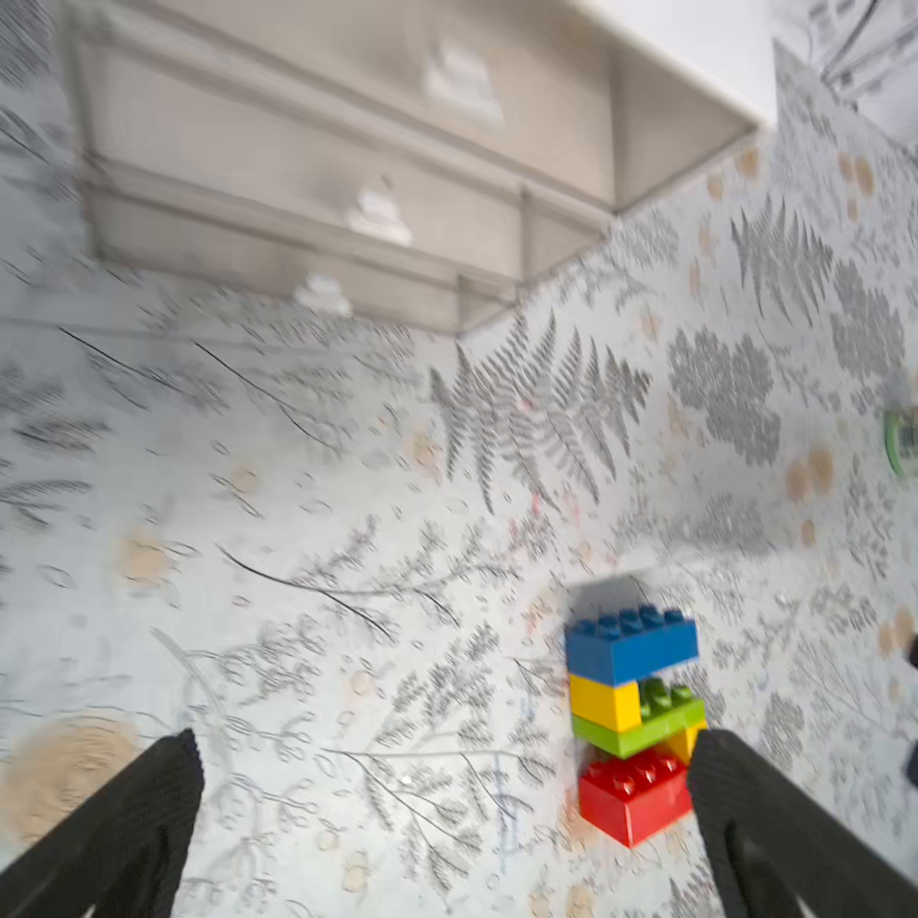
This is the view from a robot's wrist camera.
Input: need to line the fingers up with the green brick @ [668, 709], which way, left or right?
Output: right
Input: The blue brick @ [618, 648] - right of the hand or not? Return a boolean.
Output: true
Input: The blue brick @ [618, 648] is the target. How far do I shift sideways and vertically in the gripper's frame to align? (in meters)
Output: right 0.086m and down 0.095m
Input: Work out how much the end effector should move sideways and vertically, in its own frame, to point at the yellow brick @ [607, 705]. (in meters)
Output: right 0.081m and down 0.119m
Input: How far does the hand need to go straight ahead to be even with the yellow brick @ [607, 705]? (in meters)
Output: 0.107m
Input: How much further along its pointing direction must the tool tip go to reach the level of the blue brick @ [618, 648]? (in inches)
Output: 4.6in
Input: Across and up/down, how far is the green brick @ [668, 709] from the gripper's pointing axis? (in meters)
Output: right 0.116m and down 0.132m
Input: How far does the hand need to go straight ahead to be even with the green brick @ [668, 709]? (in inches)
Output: 4.6in
